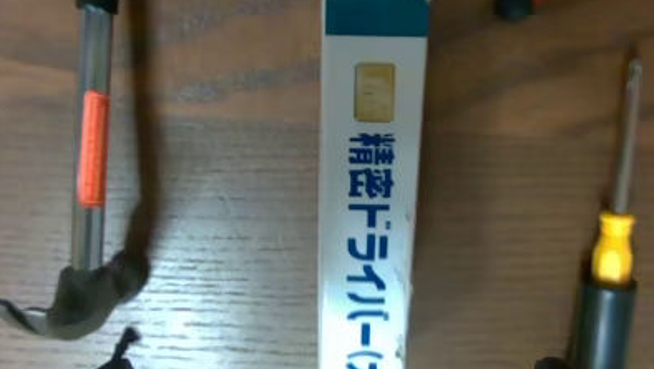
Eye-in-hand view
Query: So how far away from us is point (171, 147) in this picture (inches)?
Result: Approximately 7.6 inches
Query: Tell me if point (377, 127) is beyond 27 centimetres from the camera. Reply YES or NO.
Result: NO
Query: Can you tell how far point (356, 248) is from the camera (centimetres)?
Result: Approximately 11.6 centimetres
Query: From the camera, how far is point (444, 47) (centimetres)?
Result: Approximately 18.0 centimetres
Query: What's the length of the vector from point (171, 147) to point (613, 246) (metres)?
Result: Approximately 0.156 metres
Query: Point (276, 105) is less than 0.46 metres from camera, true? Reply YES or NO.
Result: YES
